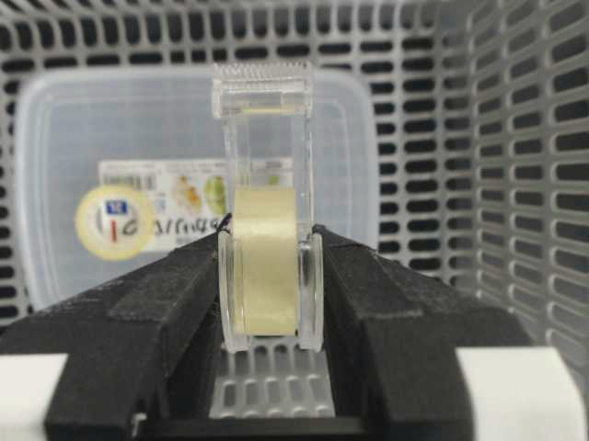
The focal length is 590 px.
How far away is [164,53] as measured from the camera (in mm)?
385

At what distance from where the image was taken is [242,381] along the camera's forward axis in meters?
0.410

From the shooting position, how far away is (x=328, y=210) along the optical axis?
0.352 metres

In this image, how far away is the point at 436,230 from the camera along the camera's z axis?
1.432 ft

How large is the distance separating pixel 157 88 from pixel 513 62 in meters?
0.208

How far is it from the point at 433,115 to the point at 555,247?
0.149m

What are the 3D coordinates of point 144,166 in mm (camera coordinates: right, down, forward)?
(-82, -29, 345)

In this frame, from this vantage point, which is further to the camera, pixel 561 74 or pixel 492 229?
pixel 492 229

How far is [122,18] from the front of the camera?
37.7cm

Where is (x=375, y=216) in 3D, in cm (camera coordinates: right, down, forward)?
(5.6, 0.0, 35.4)

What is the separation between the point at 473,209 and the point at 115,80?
25.6cm

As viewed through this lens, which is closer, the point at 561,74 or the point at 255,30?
the point at 561,74

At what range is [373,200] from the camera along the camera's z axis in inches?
13.90

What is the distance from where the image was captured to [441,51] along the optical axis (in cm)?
41.1

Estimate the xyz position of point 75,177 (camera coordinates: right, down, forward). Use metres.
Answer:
(-0.122, -0.023, 0.345)

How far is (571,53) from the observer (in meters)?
0.291

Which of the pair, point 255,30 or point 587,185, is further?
point 255,30

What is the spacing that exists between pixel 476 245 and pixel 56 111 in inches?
11.48

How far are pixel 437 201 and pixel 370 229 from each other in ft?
0.342

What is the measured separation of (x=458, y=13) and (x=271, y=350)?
26.7 centimetres

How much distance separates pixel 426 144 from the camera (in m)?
0.435
